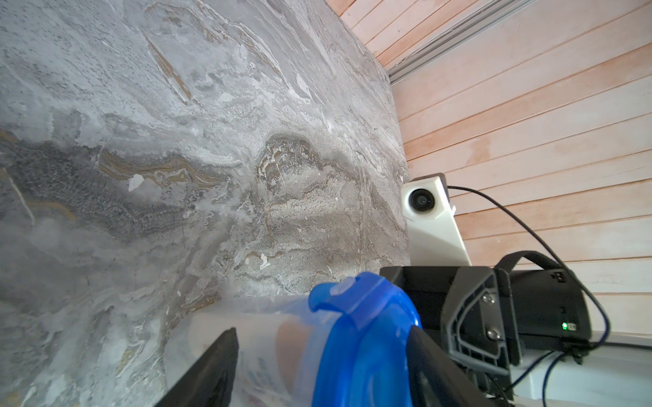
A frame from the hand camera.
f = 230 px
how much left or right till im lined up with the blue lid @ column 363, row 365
right: 1.7 centimetres
